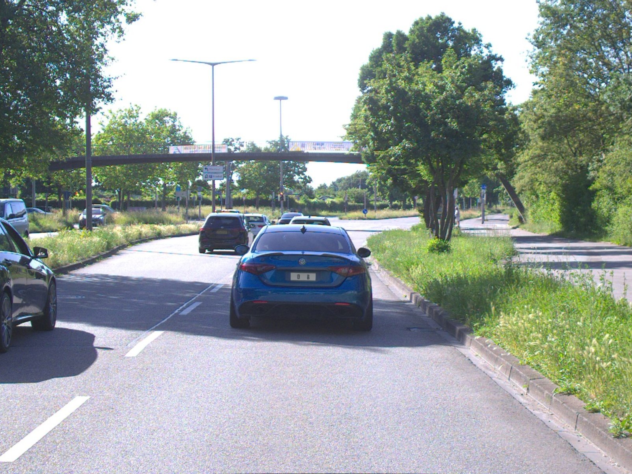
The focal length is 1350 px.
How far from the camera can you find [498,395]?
11.7 metres

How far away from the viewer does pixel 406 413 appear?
10.5 metres

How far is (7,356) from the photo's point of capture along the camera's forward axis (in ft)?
46.0

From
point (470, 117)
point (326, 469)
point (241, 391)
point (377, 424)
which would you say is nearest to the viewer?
point (326, 469)

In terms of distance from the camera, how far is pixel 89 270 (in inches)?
1294

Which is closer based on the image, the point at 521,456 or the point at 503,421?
the point at 521,456

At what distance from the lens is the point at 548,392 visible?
11.4 m

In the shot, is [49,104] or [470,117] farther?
[470,117]

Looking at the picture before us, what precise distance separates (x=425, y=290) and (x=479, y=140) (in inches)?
548

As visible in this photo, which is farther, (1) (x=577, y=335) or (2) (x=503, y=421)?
(1) (x=577, y=335)

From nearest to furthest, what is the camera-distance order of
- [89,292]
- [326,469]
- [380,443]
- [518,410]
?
[326,469] → [380,443] → [518,410] → [89,292]

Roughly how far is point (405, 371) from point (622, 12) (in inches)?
2198

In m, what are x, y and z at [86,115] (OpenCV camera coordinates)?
(-5.35, -2.82, 31.52)

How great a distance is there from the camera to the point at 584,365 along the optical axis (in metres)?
10.6

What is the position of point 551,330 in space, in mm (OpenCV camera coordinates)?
(2284, 906, 13149)

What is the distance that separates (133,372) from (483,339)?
471 cm

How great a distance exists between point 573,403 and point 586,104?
5881 cm

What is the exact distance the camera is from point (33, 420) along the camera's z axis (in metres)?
9.98

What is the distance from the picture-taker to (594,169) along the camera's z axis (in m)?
73.1

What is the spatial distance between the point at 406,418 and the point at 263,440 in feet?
5.23

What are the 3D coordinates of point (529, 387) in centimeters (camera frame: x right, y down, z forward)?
(191, 133, 1210)

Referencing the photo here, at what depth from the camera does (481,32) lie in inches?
2969

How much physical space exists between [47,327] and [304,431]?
7.21 metres
